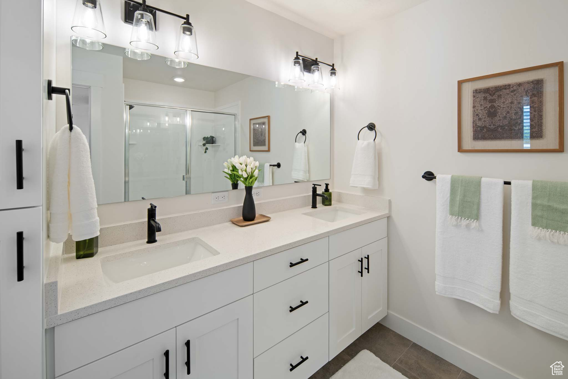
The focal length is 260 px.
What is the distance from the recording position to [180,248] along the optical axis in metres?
1.40

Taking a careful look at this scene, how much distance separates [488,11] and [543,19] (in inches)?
10.9

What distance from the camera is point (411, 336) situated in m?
1.99

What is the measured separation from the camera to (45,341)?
0.75m

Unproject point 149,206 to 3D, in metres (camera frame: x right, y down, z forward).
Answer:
(-0.75, 0.09, 1.46)

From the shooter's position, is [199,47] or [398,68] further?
[398,68]

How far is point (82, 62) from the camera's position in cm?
122

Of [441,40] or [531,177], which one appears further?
[441,40]

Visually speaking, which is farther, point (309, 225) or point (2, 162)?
point (309, 225)

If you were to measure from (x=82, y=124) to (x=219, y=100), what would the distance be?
745mm

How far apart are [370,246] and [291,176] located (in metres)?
0.82

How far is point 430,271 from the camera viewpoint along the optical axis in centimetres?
187

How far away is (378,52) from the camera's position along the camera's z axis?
2.08m

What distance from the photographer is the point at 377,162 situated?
211 cm

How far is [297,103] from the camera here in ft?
7.23

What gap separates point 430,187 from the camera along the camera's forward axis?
72.5 inches

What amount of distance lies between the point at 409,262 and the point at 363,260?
416mm

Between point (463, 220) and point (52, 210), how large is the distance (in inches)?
78.8

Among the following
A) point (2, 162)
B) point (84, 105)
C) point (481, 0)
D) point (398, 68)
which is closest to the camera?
point (2, 162)

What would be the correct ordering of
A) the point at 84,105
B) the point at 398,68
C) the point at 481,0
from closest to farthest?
the point at 84,105 < the point at 481,0 < the point at 398,68

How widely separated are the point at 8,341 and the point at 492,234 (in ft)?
6.86

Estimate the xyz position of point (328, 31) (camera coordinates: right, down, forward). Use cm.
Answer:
(39, -139, 229)

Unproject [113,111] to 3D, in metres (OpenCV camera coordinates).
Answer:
(-0.86, -0.39, 1.32)
